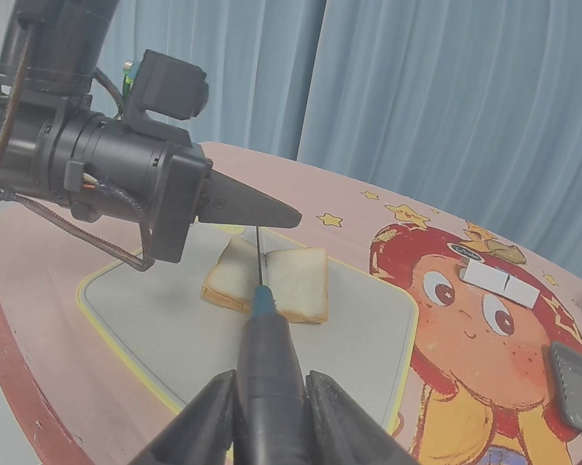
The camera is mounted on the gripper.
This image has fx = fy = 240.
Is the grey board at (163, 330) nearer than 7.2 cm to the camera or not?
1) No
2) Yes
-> 1
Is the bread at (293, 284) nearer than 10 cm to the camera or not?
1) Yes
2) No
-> 2
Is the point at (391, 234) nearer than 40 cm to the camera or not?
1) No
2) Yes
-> 2
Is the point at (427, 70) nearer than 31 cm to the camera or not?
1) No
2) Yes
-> 1
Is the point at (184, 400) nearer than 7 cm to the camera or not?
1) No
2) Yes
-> 1
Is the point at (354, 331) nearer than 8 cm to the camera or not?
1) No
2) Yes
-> 1
